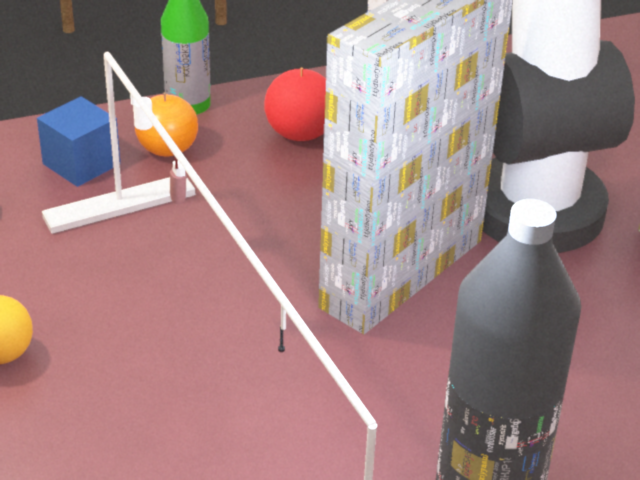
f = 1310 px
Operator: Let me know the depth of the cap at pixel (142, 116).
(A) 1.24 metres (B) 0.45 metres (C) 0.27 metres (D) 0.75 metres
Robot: A
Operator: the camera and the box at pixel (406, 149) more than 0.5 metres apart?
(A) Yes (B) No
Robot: A
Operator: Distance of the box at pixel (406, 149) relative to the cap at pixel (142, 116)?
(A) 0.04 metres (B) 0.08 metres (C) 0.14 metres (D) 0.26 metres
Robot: D
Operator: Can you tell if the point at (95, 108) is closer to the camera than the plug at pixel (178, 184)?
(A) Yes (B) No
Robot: B
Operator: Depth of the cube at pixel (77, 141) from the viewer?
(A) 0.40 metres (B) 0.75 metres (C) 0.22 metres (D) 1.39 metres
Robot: D
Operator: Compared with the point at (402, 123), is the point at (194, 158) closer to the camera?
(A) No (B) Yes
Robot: A
